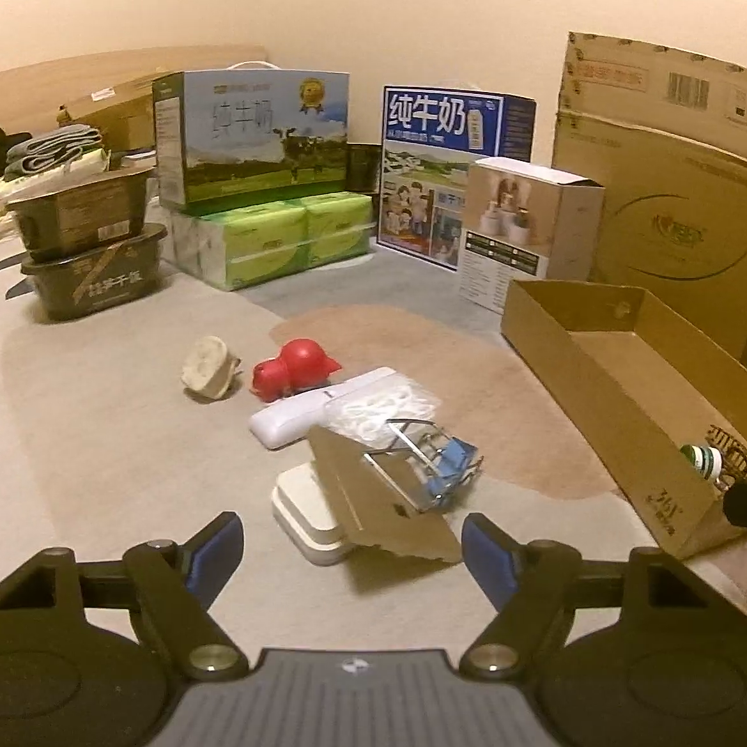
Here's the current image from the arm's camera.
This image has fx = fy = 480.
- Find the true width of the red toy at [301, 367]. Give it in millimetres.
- 37 mm
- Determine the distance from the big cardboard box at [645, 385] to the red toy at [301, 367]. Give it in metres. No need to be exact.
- 0.36 m
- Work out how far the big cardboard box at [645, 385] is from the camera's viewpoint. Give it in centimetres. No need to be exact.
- 44 cm
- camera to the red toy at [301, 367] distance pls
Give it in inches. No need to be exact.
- 15 in
